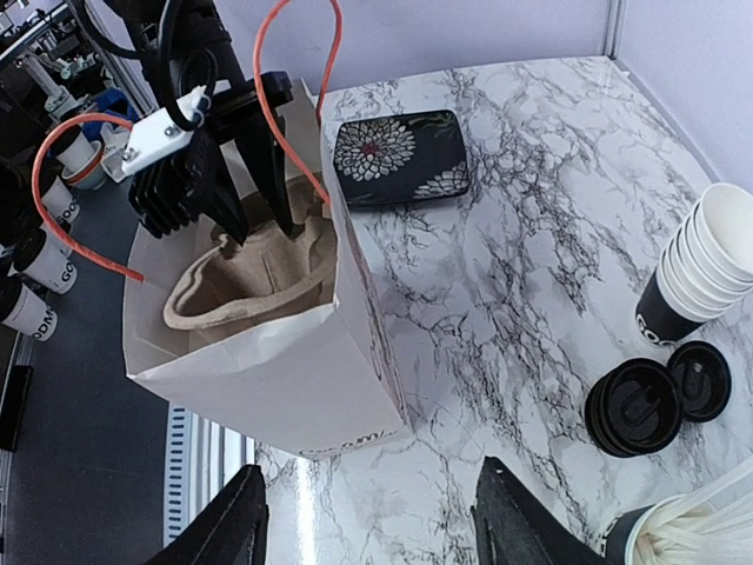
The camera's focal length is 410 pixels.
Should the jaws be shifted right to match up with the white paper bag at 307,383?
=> No
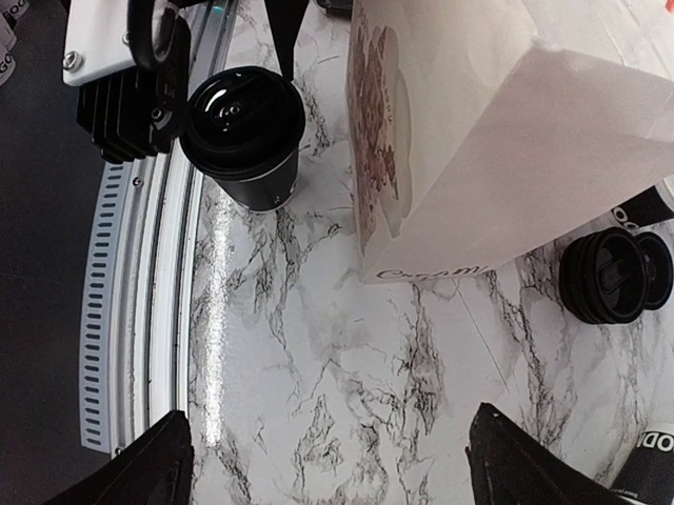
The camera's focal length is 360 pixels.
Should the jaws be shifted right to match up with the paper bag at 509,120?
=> Yes
